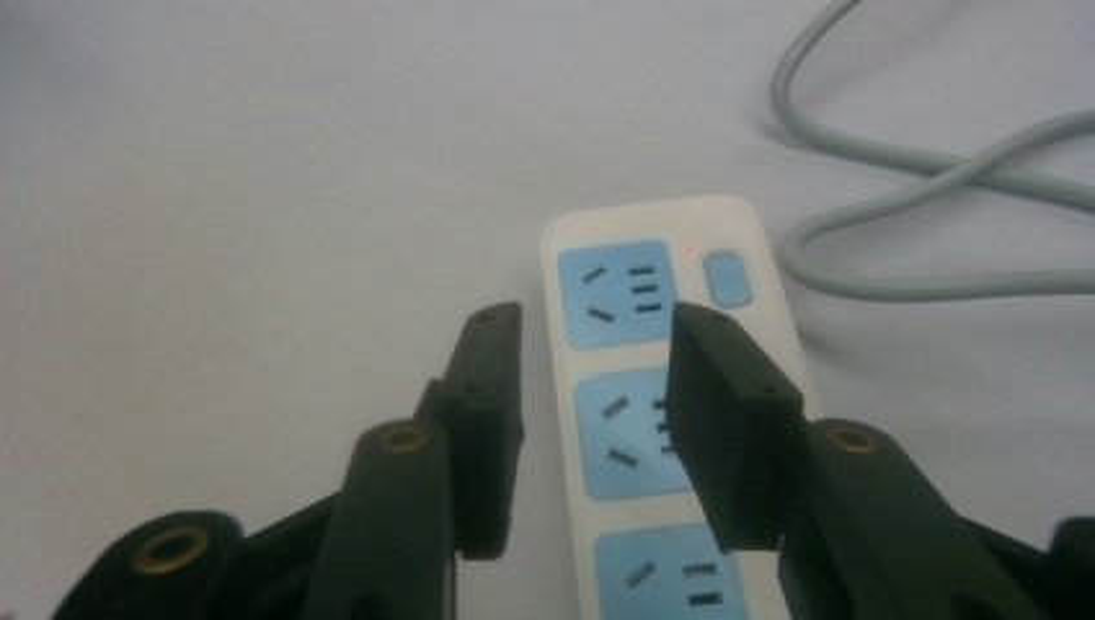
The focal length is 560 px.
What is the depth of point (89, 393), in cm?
19.9
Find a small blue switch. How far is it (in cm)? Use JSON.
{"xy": [729, 277], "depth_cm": 16.8}
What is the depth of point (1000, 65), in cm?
23.3
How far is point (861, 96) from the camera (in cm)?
23.1
